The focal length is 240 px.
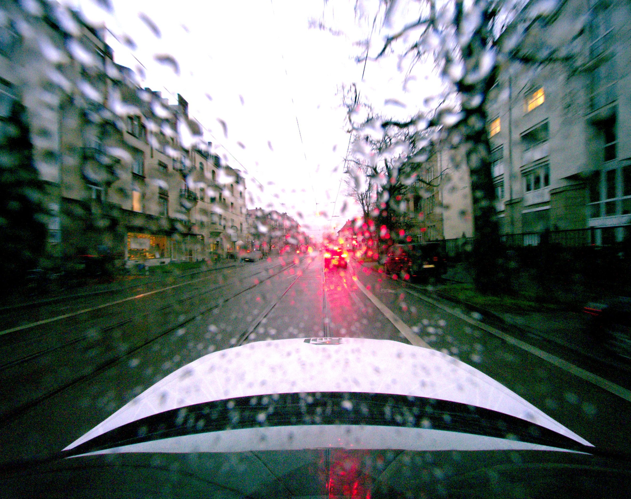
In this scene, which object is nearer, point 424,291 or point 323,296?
point 323,296

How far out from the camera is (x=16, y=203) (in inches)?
352

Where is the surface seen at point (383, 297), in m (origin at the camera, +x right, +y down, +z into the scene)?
(2.01, 1.54, 7.52)

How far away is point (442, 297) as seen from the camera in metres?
7.84

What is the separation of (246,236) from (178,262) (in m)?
26.2

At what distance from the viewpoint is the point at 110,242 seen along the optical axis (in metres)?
19.0

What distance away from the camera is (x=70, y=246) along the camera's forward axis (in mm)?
15924

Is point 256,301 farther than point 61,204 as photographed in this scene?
No

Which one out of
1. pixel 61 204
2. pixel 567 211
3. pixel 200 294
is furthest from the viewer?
pixel 61 204

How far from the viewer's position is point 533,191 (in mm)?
16831

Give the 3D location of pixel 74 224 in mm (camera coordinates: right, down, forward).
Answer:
(-16892, -1586, 16248)

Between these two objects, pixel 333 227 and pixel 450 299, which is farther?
pixel 333 227

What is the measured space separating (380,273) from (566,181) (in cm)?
1241

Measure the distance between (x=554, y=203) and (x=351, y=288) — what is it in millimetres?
15665

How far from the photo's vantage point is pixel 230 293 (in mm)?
8664

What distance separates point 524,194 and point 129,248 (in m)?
32.3

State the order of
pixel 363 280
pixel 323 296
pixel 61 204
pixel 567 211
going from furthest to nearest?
pixel 61 204
pixel 567 211
pixel 363 280
pixel 323 296

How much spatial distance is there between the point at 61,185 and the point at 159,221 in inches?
372

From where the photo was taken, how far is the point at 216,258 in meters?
30.6

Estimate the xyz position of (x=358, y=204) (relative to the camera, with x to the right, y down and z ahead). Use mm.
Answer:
(4708, -5311, 29007)

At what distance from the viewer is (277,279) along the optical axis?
1235 cm

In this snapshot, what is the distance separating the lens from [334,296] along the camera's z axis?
7662 mm

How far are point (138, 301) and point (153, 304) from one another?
1.19 meters
